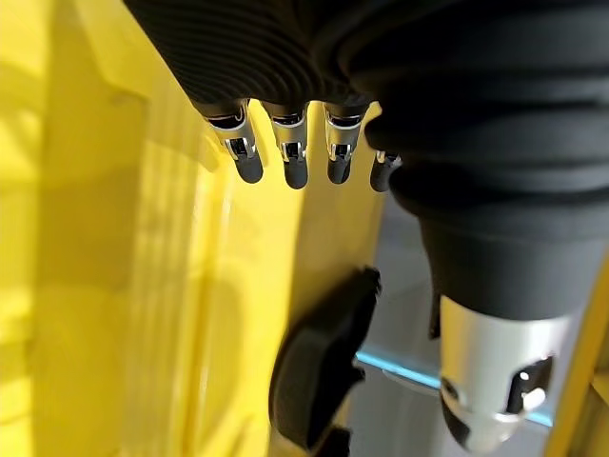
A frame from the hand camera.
Tell me how far into the scene the spot at pixel column 348, row 135 sits, measured from the camera. In inches, please. Leave out the unit.
5.6
What is the distance between the spot at pixel column 577, row 76 and the spot at pixel column 348, row 135, measured point to point? In inches, please. Leave out the unit.
4.3
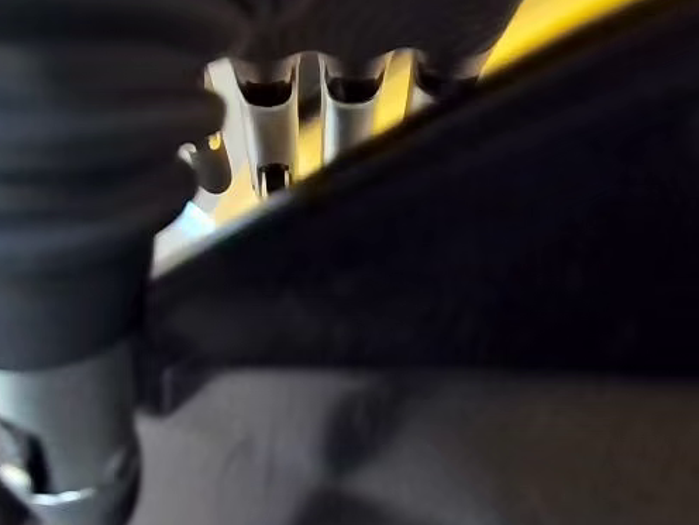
Tell me how far into the scene the spot at pixel column 694, row 103 sits, measured from the camera. In inches, please. Leave out the unit.
4.1
What is the distance between the spot at pixel column 44, row 432 and the spot at pixel column 54, row 295, measured point to point? In inches, please. Leave out the unit.
1.1
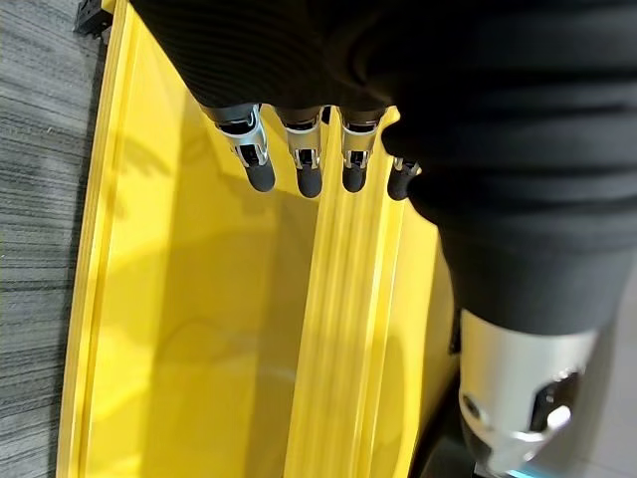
Tell me how far into the scene the spot at pixel column 482, row 418 sits, measured from the camera. In inches, please. Leave out the unit.
2.9
What is the distance between the spot at pixel column 377, row 388 and the spot at pixel column 505, row 367, measured point to point? In inches, please. Leave out the unit.
4.4
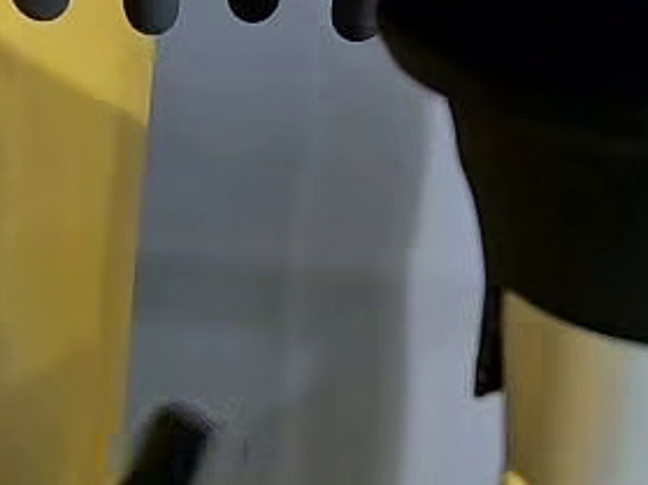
Tell me how far into the scene the spot at pixel column 630, row 288 sits, measured from the camera. In inches, please. Leave out the unit.
2.5
What is the distance between the spot at pixel column 621, row 254 and the spot at pixel column 533, row 295, measured point to point? In inches, please. Leave out the unit.
0.4
